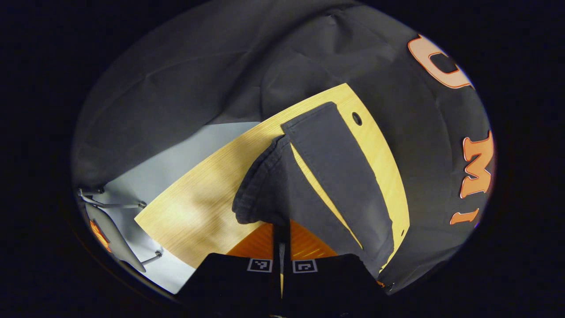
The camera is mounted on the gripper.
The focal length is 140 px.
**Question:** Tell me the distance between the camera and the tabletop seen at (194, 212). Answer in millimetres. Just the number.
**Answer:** 161

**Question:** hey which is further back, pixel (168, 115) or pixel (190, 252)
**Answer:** pixel (168, 115)

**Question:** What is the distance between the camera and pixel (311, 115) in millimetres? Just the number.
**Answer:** 275

